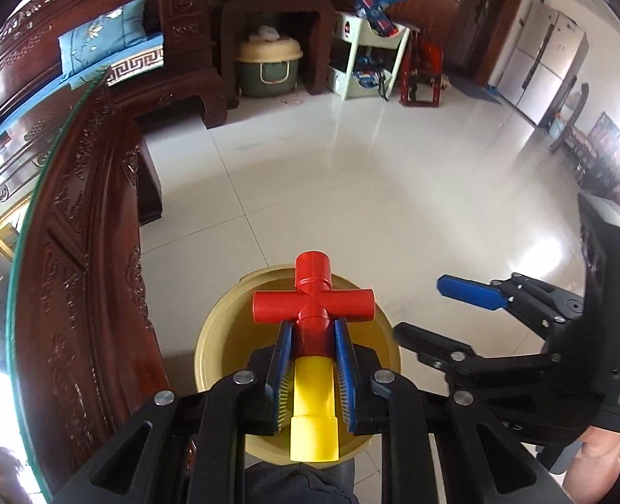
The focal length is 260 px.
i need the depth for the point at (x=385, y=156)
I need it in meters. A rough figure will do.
Roughly 1.02 m.
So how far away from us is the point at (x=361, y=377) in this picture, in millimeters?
Roughly 76 mm.
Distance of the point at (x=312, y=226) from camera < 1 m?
Yes.
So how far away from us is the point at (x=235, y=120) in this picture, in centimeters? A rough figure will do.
Roughly 104 cm.
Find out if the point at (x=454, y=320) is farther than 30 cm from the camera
Yes.
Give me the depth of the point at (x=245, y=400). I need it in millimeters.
Roughly 67 mm.
